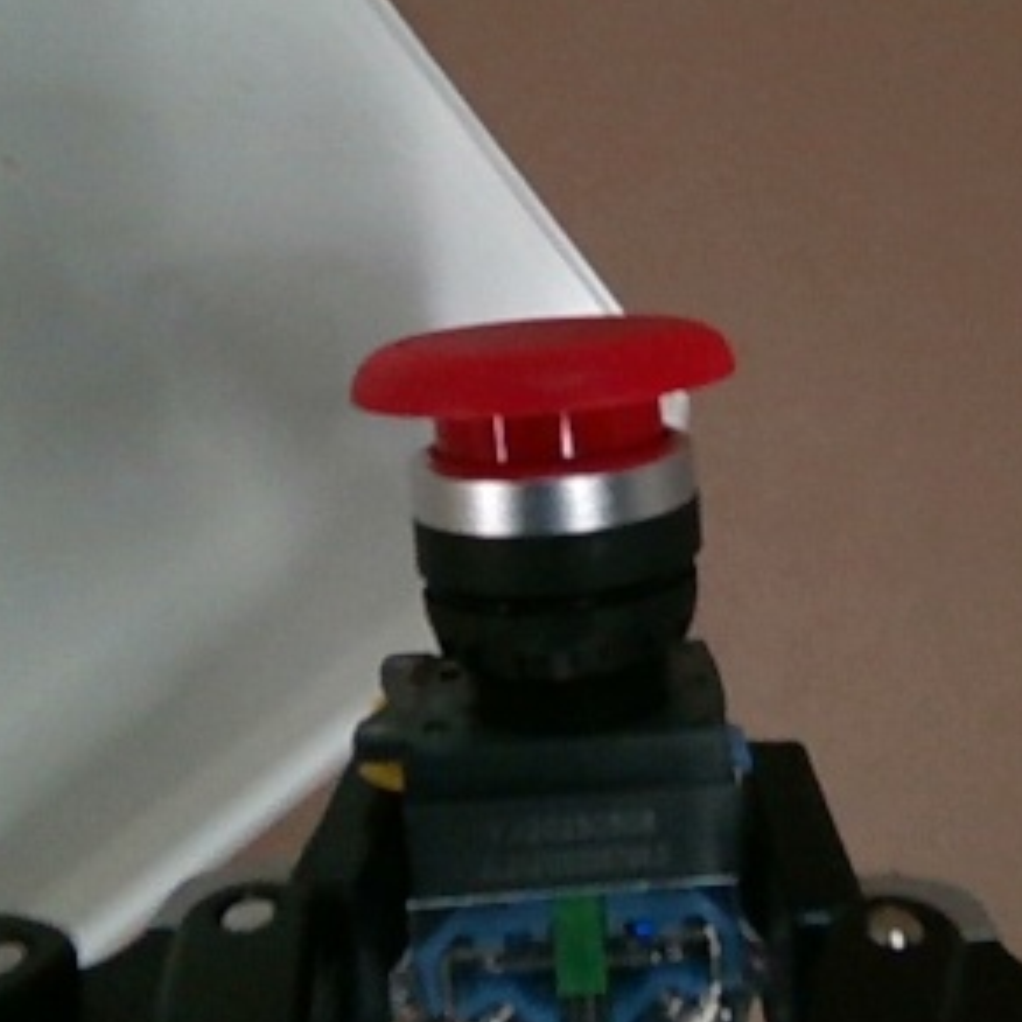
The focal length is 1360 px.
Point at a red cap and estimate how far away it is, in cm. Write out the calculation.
Location: (537, 372)
Opposite edges: (370, 411), (698, 386)
Size in the image = sqrt((698 - 370)^2 + (411 - 386)^2) = 329 px
Real size ≈ 3.3 cm
Depth = focal length * real size / size in the image = 1360 * 3.3 / 329 = 13.6 cm
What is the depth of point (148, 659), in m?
0.267
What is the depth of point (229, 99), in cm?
27.4
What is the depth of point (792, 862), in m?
0.128
